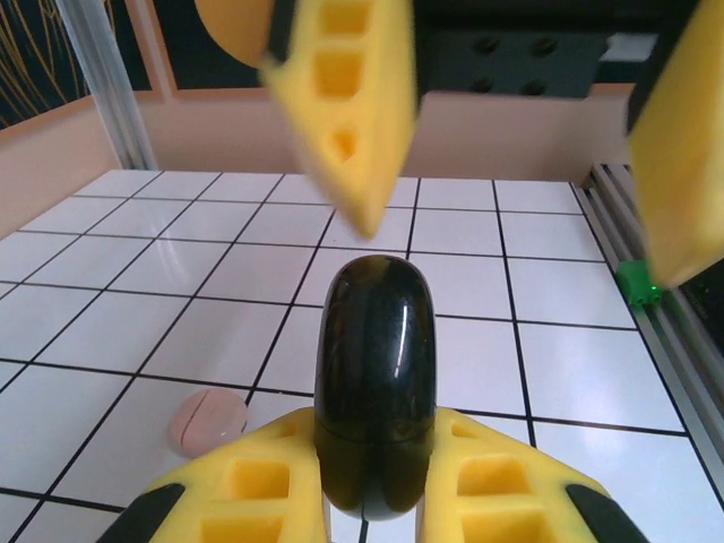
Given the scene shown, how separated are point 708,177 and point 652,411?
0.294 meters

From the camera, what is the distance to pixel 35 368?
0.367 meters

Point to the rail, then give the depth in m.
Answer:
(668,333), 0.374 m

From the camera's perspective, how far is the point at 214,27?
631mm

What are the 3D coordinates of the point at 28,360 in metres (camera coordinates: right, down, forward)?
(-0.280, 0.073, 0.375)

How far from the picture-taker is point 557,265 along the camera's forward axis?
447 mm

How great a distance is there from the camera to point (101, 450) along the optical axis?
301mm

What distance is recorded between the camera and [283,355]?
36.5cm

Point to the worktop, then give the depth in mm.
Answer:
(566,375), 334 mm

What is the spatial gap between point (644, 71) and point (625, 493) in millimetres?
245

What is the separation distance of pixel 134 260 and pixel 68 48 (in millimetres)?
375

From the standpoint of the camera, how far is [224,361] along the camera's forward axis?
14.33 inches

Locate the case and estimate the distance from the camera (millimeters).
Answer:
(373, 375), 66 millimeters

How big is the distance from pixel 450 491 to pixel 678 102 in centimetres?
8.9

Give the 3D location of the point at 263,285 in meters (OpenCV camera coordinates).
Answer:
(-0.096, 0.012, 0.445)

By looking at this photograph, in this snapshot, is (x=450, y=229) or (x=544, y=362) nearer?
(x=544, y=362)

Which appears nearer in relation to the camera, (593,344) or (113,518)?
(113,518)

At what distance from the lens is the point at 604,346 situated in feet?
1.166

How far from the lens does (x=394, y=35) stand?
9.4 cm

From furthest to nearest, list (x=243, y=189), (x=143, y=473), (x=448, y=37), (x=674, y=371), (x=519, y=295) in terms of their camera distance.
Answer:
(x=243, y=189)
(x=519, y=295)
(x=674, y=371)
(x=143, y=473)
(x=448, y=37)
